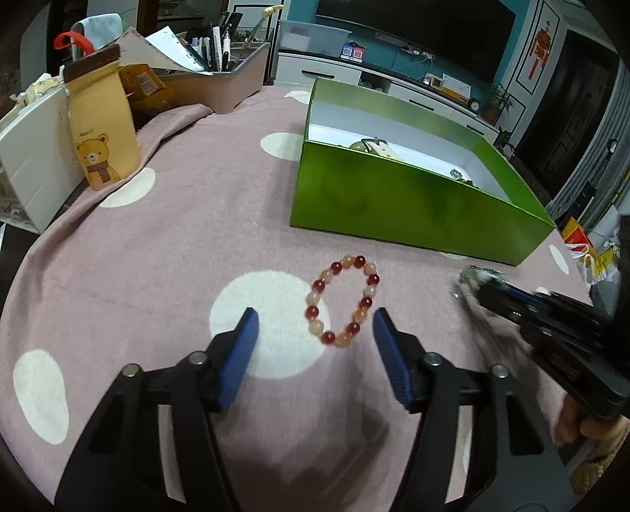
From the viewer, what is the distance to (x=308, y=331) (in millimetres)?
138

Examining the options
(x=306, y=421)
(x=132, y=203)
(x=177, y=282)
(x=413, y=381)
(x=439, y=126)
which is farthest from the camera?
(x=439, y=126)

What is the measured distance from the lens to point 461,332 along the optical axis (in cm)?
15.5

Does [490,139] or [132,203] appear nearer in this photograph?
[132,203]

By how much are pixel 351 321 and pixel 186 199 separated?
0.162 meters

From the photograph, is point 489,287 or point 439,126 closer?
point 489,287

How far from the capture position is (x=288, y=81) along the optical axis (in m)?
1.435

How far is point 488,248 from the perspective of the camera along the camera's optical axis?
0.195 m

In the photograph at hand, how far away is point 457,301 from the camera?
0.172 meters

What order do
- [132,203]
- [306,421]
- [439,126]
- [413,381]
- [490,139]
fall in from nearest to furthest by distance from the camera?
[413,381], [306,421], [132,203], [439,126], [490,139]

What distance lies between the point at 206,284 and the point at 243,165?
0.135m

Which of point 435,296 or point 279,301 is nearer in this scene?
point 279,301

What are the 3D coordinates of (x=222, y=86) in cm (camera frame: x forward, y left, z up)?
(26.6, 13.0, 23.0)

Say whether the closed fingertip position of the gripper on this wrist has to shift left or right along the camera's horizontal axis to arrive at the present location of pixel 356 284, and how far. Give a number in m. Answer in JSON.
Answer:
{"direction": "right", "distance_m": 0.029}

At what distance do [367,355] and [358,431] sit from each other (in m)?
0.048

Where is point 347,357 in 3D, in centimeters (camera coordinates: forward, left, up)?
(13.2, -1.9, -6.3)

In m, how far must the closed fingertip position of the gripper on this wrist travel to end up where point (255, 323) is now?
0.033

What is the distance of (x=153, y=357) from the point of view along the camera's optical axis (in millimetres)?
105

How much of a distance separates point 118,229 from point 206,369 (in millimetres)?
157

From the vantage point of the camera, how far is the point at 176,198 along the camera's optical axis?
181 millimetres

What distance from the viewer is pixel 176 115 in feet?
0.781

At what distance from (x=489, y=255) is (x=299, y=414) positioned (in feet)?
0.751

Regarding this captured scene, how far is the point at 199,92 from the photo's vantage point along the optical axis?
266 mm

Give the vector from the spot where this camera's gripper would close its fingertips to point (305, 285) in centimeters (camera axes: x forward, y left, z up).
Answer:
(2.6, 0.6, 1.1)

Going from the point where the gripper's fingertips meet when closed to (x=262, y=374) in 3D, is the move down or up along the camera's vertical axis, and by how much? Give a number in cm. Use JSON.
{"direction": "down", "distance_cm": 3.3}

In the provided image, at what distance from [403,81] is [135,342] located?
198.6 cm

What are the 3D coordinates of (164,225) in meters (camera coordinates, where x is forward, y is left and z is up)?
(0.161, 0.117, 0.018)
